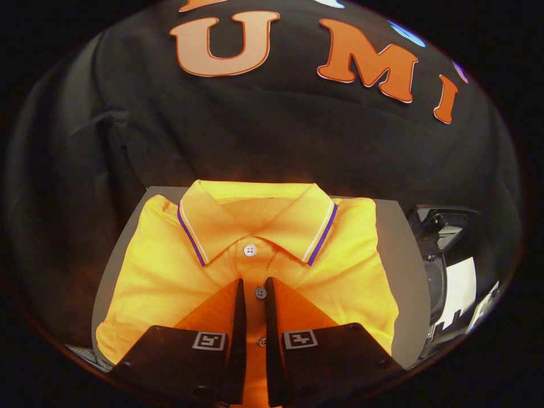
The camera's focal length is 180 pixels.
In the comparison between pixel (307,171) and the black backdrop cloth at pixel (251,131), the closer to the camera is the black backdrop cloth at pixel (251,131).
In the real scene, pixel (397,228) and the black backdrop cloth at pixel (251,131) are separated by 52.7 cm, point to point.
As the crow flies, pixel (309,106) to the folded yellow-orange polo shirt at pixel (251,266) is 55.0 cm.
